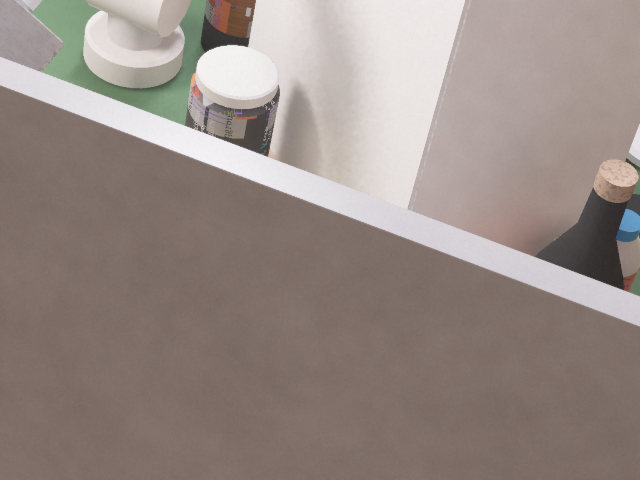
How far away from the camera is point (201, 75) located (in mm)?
1525

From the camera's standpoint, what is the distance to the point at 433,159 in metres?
1.356

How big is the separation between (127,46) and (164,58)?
1.53 inches

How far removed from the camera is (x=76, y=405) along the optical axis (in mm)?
1020

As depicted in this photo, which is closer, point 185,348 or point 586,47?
point 185,348

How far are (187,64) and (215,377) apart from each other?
840 millimetres

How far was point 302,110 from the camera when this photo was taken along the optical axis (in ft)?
5.198

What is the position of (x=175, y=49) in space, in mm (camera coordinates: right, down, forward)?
(-146, -193, 1711)

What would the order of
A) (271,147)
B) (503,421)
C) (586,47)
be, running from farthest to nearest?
1. (271,147)
2. (586,47)
3. (503,421)

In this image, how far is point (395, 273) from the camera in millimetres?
856

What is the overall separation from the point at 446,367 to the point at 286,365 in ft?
0.312

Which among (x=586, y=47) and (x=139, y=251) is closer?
(x=139, y=251)

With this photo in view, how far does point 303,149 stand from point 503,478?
71.3 cm

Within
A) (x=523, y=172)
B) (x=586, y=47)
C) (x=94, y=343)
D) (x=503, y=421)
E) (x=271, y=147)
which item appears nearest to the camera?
(x=503, y=421)

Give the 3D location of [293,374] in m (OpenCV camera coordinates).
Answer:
(-0.015, 0.074, 0.933)

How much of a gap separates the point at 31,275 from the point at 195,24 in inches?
34.69

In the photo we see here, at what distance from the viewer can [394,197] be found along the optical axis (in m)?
1.414

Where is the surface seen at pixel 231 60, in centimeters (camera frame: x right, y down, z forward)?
(-8.1, -16.4, 154.7)

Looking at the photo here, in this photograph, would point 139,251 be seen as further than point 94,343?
No

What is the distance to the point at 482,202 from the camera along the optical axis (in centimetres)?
141.9

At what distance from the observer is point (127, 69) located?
5.543ft

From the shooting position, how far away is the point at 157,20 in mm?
1643

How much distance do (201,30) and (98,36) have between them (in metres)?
0.134
